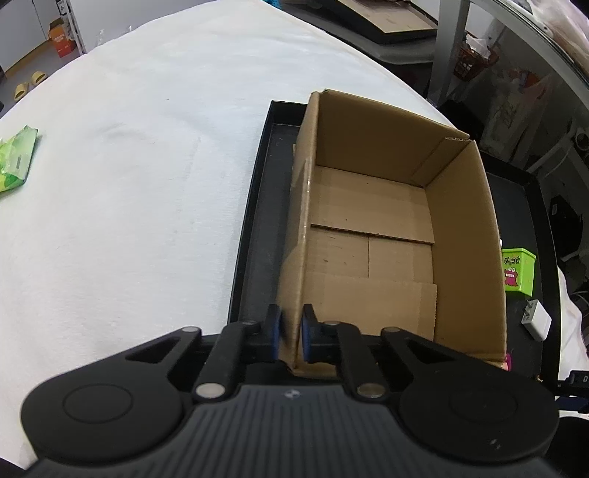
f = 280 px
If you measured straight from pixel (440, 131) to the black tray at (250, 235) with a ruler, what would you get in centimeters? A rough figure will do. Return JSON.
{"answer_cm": 19}

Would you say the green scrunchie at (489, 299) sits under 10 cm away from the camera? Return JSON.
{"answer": null}

